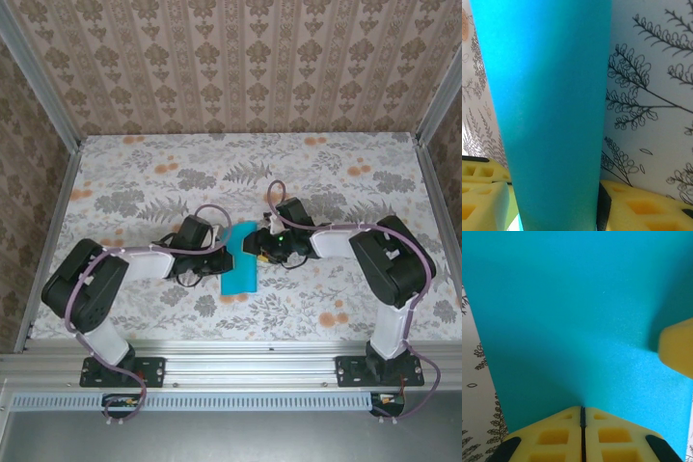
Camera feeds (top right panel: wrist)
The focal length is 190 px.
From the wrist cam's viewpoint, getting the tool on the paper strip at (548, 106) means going up.
